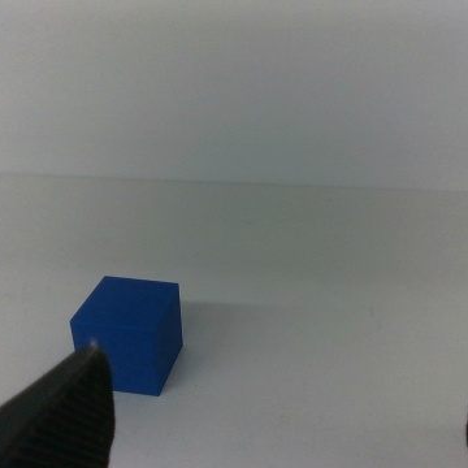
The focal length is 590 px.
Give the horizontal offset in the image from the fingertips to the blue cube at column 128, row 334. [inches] 3.2 inches to the left
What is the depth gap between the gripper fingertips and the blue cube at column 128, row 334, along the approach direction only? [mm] ~196 millimetres
